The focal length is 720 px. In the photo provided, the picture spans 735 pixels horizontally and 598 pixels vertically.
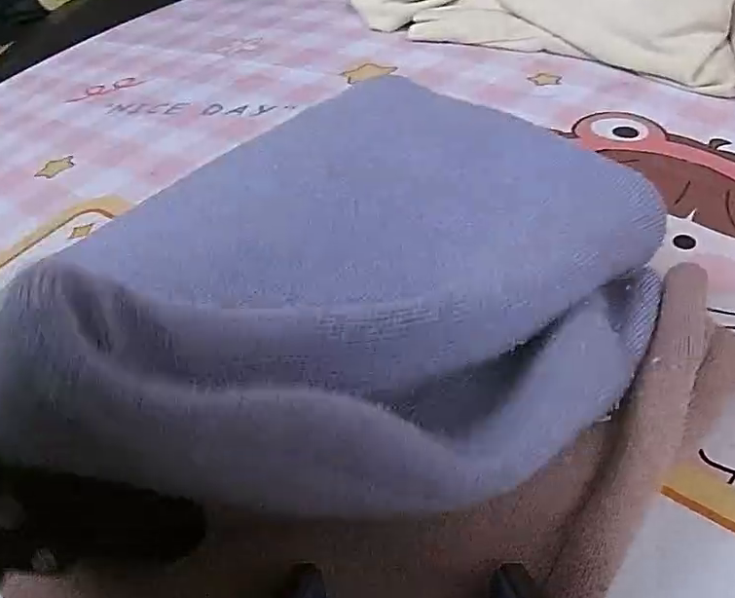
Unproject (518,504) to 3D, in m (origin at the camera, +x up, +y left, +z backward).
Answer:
(-0.041, -0.030, -0.138)

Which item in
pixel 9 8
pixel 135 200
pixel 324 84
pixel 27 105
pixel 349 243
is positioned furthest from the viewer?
pixel 9 8

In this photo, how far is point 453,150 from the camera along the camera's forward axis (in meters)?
0.22

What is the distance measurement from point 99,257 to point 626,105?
30.5cm

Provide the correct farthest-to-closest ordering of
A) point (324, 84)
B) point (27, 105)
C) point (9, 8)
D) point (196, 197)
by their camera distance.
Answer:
point (9, 8) > point (27, 105) > point (324, 84) > point (196, 197)

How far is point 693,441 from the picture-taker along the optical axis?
201 millimetres

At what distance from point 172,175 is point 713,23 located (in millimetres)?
328

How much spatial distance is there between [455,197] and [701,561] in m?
0.12

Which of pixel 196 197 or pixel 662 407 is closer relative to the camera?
pixel 662 407

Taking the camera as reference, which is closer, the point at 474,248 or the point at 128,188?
the point at 474,248

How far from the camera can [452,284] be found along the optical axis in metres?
0.16

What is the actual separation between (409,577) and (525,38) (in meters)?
0.41

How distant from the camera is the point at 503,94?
0.41 m

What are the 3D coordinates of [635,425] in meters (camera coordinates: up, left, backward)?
(-0.027, -0.059, -0.151)

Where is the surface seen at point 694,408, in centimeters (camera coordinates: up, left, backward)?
(-3.1, -9.9, -20.3)

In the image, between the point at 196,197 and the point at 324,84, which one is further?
the point at 324,84

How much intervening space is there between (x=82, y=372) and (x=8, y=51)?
68.0 cm

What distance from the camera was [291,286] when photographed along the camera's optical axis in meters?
0.18

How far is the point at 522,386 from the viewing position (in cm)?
15.0

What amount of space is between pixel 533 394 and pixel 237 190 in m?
0.12

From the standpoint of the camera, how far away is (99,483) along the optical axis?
0.12 m

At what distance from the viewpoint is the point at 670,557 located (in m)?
0.17

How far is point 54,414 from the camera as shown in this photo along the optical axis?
0.345 ft
